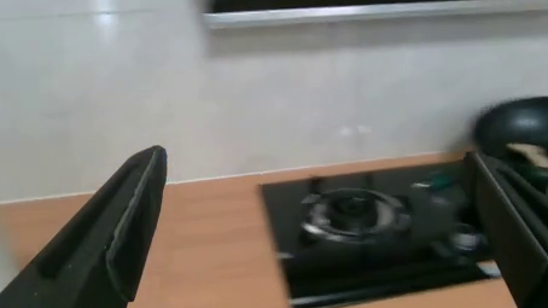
Operator: Distance between the surface at x=437, y=197 and the surface at x=367, y=198 please
Answer in cm. Number only.
Robot: 15.2
Operator: What's the depth to the surface at x=367, y=198? Answer in cm. Number only.
Robot: 85.1
Operator: Please report the distance between the lens and the surface at x=429, y=11. Answer in cm. Number only.
Robot: 82.9
Operator: Looking at this photo, what's the depth of the surface at x=530, y=134? Answer in cm. Number only.
Robot: 90.3
Operator: If I'm looking through this camera, how far away is the surface at x=418, y=92? Answer in cm. Number only.
Robot: 100.6
Operator: How much distance separates the camera from the surface at x=12, y=116? Answer in cm. Number only.
Robot: 87.5
